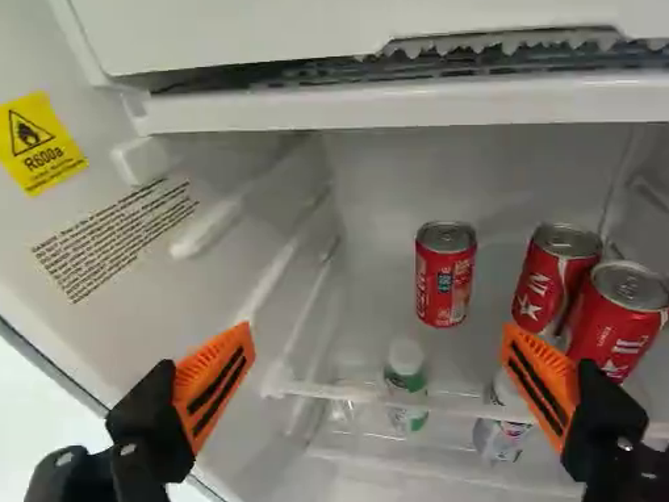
the point at column 351, row 305 camera distance (cm) = 52
the white rail at column 359, row 393 camera distance (cm) = 28
the point at column 164, row 245 camera distance (cm) = 20
the point at column 563, row 281 camera distance (cm) = 24
